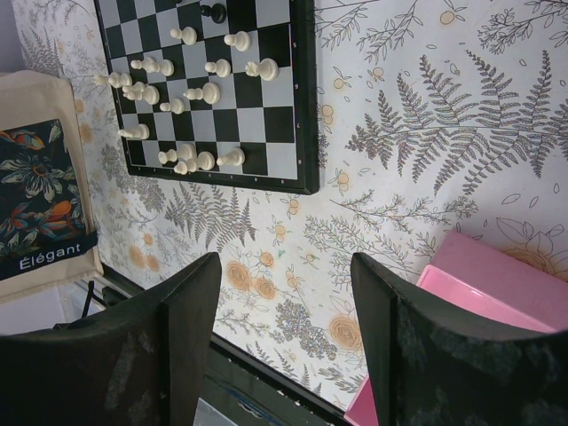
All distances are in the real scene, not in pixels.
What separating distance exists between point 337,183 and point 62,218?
45.7 centimetres

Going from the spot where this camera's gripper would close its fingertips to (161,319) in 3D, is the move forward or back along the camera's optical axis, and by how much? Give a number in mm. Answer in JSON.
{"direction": "back", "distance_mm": 66}

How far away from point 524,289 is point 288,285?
0.227 meters

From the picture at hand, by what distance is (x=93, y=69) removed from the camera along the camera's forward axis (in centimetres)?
46.4

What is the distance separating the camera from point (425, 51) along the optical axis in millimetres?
245

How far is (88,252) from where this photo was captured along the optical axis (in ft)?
1.991

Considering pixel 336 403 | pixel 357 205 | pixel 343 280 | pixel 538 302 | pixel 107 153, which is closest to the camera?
pixel 538 302

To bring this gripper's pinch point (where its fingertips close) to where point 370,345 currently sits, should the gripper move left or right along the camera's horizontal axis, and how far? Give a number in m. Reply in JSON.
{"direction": "right", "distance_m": 0.030}

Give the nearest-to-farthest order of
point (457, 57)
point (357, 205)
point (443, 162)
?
point (457, 57)
point (443, 162)
point (357, 205)

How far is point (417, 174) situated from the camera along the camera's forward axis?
274 millimetres

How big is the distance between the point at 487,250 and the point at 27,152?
0.569 m

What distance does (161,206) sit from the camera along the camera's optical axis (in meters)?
0.472

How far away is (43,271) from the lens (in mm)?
556

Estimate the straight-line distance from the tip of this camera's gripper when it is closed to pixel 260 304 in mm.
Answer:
289

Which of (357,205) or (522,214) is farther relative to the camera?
(357,205)

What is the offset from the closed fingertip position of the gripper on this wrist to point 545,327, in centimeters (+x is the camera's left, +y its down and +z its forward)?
(-14.3, 4.2, 3.9)

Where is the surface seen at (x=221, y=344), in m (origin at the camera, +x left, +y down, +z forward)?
(0.094, 0.183, 0.495)

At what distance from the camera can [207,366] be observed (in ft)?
1.736

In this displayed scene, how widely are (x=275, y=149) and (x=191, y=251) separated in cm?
21.6

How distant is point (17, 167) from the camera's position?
1.534 feet

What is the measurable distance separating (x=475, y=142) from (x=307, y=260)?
0.189 meters

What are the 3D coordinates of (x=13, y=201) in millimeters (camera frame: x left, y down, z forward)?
(371, -20, 465)

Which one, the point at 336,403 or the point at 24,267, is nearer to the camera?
the point at 336,403

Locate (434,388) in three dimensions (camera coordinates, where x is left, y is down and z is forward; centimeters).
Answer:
(-2.8, 3.3, 6.6)

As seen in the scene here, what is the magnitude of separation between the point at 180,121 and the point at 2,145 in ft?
0.901

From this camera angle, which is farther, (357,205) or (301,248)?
(301,248)

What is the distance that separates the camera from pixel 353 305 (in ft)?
1.138
